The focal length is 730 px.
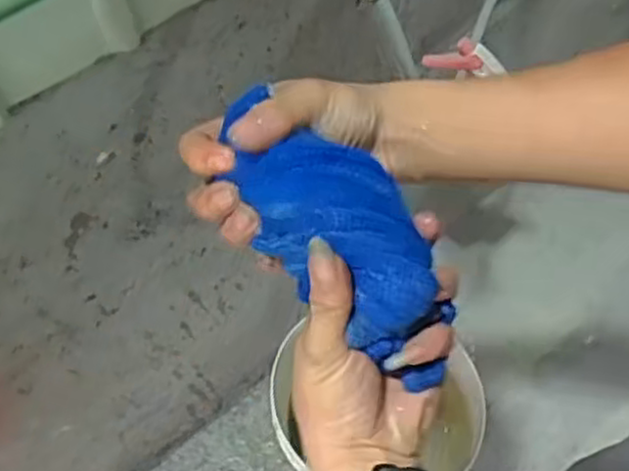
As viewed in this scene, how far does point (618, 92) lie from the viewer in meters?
0.40

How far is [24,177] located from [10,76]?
10.4 centimetres

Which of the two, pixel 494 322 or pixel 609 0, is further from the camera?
pixel 494 322

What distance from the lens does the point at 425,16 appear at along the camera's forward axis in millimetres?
791

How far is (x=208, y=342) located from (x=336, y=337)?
73.7 centimetres

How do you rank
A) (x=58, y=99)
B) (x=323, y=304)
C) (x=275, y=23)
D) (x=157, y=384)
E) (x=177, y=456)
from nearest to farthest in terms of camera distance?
(x=323, y=304), (x=58, y=99), (x=275, y=23), (x=157, y=384), (x=177, y=456)

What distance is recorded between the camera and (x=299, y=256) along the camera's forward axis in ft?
1.22

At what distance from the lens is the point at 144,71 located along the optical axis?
0.59 m

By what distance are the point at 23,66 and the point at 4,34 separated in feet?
0.10

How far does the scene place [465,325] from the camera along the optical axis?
53.96 inches

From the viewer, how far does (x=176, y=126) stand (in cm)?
64.0

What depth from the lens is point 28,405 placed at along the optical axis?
846mm

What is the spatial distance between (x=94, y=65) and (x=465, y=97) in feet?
0.92

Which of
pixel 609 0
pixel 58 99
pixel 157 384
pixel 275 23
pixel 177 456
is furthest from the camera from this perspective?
pixel 177 456

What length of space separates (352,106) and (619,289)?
112.3 cm

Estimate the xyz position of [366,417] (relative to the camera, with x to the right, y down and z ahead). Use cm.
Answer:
(2.6, 9.0, 36.1)

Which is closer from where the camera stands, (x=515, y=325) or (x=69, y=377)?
(x=69, y=377)

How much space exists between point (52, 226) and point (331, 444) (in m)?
0.39

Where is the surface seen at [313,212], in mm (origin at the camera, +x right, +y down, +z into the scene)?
(0, -11, 358)

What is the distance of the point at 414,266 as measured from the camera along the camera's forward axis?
34.9 cm

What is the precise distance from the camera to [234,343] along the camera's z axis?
43.95 inches

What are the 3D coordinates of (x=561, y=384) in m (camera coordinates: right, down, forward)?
(0.456, 0.275, 1.343)

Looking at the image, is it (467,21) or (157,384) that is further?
(157,384)
